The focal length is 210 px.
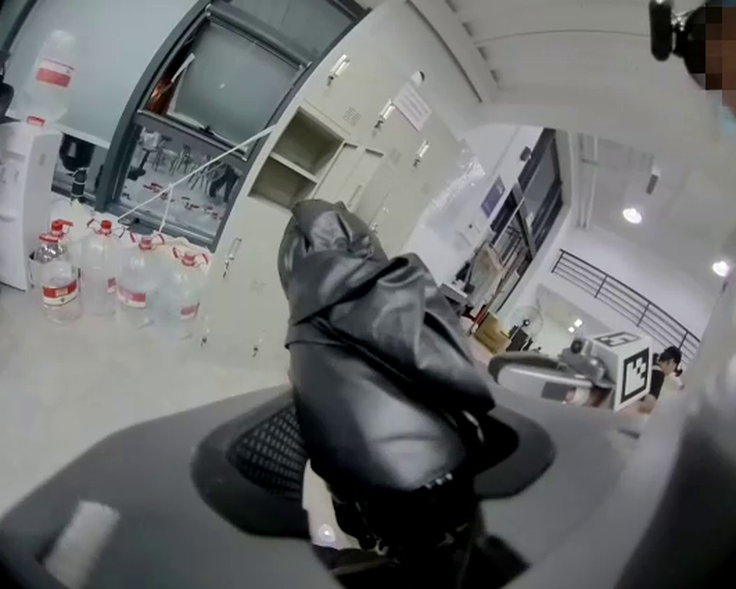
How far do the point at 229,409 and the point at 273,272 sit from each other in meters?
0.975

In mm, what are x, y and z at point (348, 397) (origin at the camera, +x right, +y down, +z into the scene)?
(-8, 45, 86)

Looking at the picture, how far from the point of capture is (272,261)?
91.9cm

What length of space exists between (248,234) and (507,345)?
570.9 centimetres

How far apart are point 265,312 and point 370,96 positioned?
45.96 inches

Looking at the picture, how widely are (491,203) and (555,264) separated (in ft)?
15.358

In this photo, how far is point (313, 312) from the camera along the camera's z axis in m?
0.099

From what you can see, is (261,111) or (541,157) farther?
(541,157)

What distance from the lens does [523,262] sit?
4.762 metres

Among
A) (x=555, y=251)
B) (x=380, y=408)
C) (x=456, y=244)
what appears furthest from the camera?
(x=555, y=251)

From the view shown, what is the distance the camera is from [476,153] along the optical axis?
1.647 meters

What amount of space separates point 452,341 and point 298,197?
1207 mm

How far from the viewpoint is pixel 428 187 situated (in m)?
1.118

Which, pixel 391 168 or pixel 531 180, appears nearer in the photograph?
pixel 391 168

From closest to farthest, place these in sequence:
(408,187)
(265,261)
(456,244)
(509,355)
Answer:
1. (509,355)
2. (265,261)
3. (408,187)
4. (456,244)

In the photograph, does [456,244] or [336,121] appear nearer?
[336,121]

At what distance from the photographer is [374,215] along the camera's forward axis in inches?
41.48

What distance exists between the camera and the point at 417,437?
0.079m

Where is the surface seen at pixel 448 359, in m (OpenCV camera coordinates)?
(0.033, 0.027, 0.082)

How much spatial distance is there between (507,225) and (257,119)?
383.4 cm

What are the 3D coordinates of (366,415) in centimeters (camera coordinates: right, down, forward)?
(-0.1, 5.2, 8.3)

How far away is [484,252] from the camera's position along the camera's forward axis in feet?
8.473

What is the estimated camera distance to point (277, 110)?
1.122 meters
